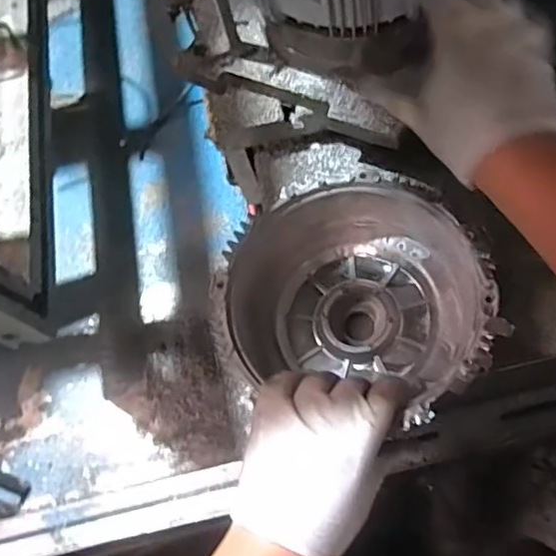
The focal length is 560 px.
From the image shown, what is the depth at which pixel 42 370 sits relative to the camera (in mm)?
679

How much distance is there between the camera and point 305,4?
1.439ft

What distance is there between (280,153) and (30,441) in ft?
1.36

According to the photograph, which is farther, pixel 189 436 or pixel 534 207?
pixel 189 436

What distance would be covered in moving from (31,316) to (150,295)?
0.16m

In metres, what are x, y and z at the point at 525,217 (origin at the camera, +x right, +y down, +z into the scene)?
(0.147, -0.036, 0.313)

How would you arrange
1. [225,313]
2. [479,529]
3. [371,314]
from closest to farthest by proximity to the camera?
[225,313]
[371,314]
[479,529]

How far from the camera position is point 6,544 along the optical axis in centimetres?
57.0

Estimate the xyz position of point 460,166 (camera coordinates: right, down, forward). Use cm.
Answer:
(11.2, -6.8, 32.9)

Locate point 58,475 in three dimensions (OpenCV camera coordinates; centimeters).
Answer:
(-22.8, 21.2, 63.3)

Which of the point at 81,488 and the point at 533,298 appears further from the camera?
the point at 81,488

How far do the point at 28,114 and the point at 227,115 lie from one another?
247mm

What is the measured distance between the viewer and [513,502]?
43.65 inches

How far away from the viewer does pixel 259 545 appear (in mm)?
328

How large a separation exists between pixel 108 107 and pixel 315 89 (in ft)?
1.39

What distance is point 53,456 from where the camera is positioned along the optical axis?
643 millimetres

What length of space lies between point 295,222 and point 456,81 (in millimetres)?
167

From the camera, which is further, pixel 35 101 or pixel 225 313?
pixel 35 101

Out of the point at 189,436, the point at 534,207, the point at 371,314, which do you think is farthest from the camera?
the point at 189,436

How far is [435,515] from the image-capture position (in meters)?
1.18

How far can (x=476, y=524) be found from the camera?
113.5 centimetres

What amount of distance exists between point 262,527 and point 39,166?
18.37 inches

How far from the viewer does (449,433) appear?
20.76 inches
